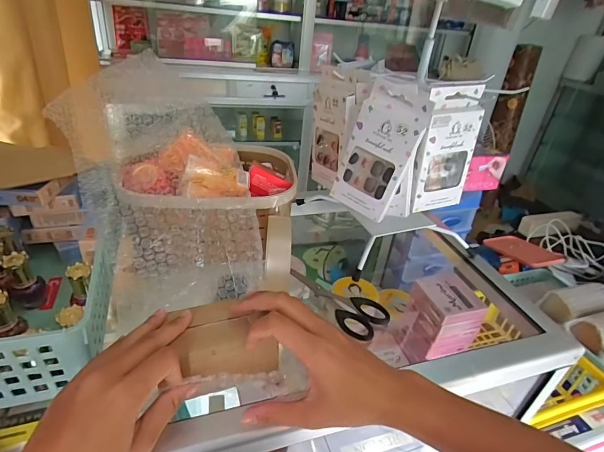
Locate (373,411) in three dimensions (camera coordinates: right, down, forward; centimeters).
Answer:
(5.5, 14.1, 28.7)

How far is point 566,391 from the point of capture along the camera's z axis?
63.2 cm

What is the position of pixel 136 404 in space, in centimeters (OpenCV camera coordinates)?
(-10.6, 11.4, 24.0)

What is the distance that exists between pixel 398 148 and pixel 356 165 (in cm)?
5.5

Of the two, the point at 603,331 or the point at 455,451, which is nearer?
the point at 455,451

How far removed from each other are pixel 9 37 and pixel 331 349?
0.983 meters

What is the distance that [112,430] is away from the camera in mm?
231

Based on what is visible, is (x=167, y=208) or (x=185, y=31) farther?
(x=185, y=31)

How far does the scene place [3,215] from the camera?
41.1 cm

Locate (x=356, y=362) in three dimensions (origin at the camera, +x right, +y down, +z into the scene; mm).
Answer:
(41, 105, 289)

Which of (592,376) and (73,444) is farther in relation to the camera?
(592,376)

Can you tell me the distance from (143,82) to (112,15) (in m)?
0.401

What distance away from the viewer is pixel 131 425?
0.781ft

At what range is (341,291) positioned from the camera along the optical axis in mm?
663

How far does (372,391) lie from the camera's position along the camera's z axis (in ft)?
0.942

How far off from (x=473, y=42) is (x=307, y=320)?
7.259 feet

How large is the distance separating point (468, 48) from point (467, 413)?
222.0 centimetres

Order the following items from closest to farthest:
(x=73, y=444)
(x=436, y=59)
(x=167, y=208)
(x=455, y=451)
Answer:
1. (x=73, y=444)
2. (x=455, y=451)
3. (x=167, y=208)
4. (x=436, y=59)

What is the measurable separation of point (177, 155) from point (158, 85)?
1.401m

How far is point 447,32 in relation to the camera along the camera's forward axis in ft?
6.837

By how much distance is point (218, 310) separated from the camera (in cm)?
32.8

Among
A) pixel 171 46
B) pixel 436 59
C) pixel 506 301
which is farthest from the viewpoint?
pixel 436 59

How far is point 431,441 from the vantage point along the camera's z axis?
286 millimetres
